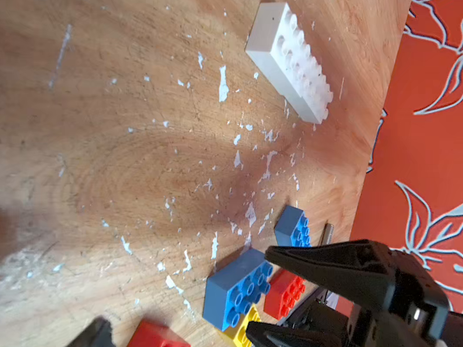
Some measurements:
Prompt: Rotate this image 180 degrees: would the yellow brick at (236,333) then appear higher than the white lego brick at (277,47)?
Response: yes

Prompt: With y pointing up, when moving the mouse from the yellow brick at (236,333) to the white lego brick at (277,47), is the vertical offset negative or positive?
Response: positive

